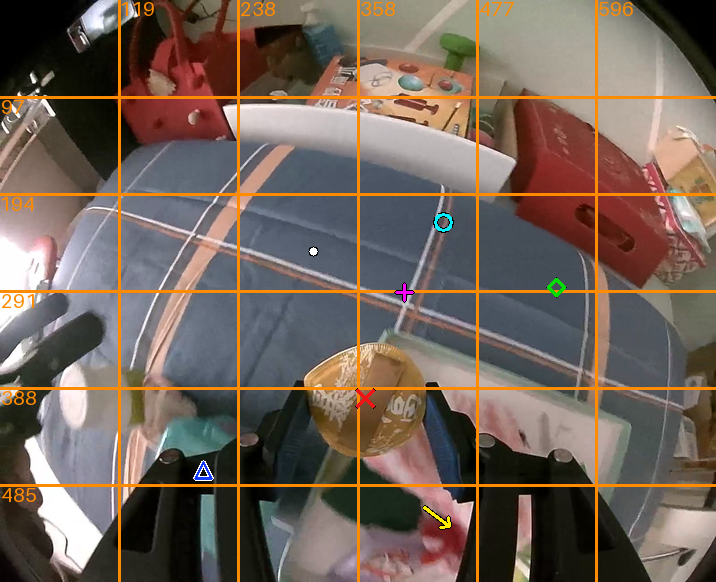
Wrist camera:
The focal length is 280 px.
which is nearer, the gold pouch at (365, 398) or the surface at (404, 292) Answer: The gold pouch at (365, 398)
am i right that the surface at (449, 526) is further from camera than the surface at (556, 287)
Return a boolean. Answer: False
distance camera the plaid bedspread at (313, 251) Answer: 249 millimeters
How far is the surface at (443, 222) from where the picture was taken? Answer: 264 millimeters
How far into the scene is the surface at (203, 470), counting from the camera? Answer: 66 millimeters
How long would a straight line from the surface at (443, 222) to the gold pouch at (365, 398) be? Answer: 218 millimeters
